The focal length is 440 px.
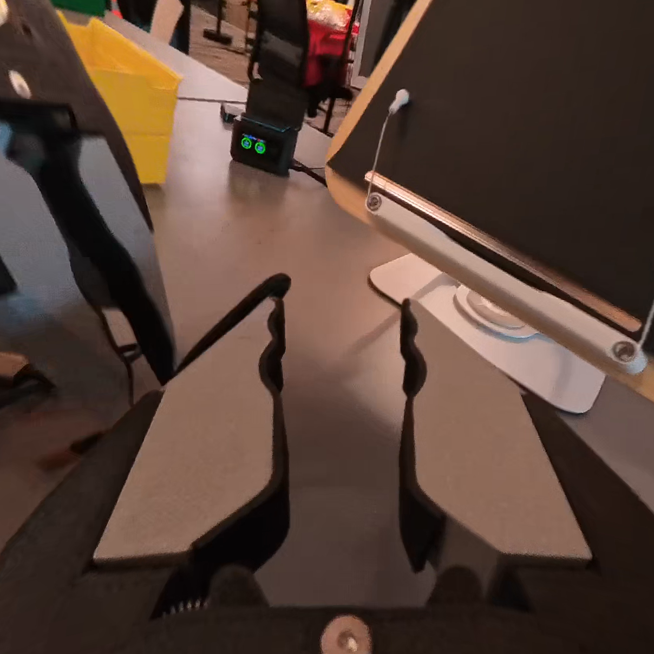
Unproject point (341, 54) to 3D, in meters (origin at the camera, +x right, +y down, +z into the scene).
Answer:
(0.085, -1.422, 2.347)

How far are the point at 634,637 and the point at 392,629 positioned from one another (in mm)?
31

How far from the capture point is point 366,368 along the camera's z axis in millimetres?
320

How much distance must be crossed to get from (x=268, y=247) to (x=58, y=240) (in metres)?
0.288

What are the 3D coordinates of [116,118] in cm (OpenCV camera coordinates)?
(-18.2, -18.0, 39.4)

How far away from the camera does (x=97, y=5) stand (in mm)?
1066

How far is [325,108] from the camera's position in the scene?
11.681 ft

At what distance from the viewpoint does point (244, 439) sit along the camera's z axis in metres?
0.081

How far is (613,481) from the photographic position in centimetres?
7.1

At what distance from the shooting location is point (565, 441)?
0.080 meters

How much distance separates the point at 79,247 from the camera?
0.568ft

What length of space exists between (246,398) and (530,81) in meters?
0.322

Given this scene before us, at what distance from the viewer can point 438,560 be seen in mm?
71

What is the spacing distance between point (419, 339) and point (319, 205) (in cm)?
45.0

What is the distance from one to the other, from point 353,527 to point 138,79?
393mm

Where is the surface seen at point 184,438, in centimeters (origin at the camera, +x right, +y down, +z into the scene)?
(-2.6, 2.1, 8.2)

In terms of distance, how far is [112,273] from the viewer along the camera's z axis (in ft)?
0.577
